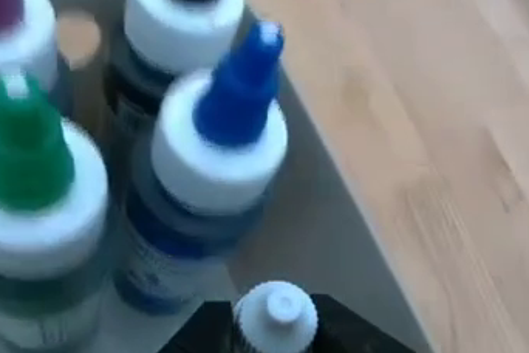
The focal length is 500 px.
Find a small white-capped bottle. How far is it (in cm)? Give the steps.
Pixel: (271, 329)
Edge pixels: (235, 337), (314, 333)
Apparent span = √((314 − 235)² + (337 − 333)²) = 79 px
Real span ≈ 1.4 cm
Distance from the camera = focal length × real span ÷ apparent span = 500 × 1.4 ÷ 79 = 8.9 cm
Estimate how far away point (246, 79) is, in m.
0.086
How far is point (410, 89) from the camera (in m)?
0.275
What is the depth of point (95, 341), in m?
0.174
